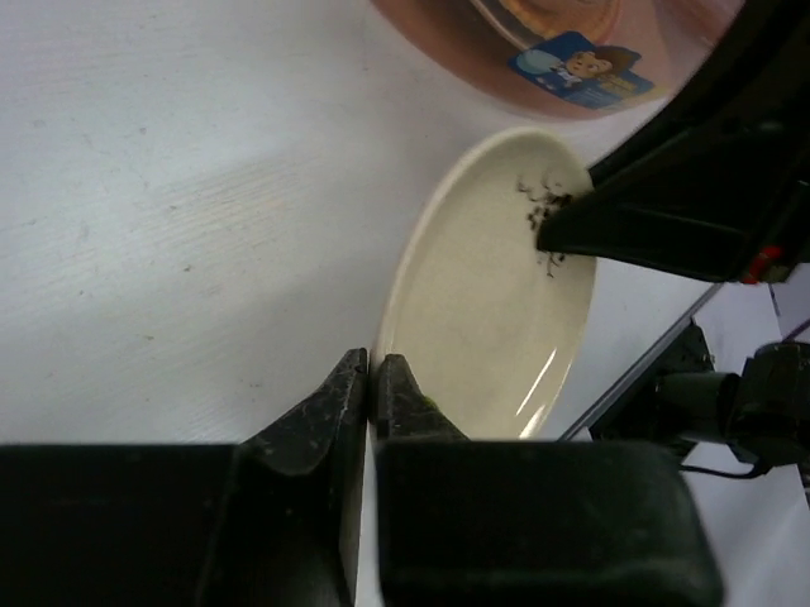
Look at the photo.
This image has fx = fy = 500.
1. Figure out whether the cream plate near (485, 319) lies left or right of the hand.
Right.
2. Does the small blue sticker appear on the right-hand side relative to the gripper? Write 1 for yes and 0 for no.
1
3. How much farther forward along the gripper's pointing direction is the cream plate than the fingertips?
4.5 cm.
